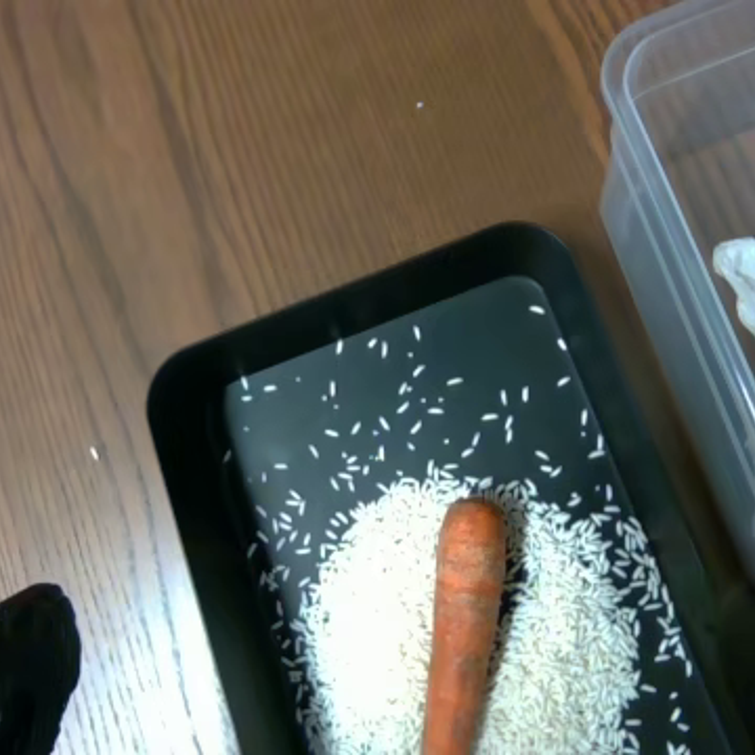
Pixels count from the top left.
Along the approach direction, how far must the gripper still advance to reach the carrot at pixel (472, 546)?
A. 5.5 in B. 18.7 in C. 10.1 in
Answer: A
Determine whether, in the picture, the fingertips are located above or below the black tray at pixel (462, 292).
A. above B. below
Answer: B
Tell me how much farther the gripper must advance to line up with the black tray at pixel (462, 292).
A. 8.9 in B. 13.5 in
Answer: A
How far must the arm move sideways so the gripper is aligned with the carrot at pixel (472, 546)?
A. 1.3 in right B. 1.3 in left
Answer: A
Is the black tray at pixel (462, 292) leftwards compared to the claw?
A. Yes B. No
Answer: B
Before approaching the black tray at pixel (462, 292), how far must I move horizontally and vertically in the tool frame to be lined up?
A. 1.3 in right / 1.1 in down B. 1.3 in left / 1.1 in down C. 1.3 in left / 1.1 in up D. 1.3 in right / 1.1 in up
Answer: A
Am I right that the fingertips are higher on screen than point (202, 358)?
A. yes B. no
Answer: B
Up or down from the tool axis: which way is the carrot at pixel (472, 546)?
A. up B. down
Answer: B
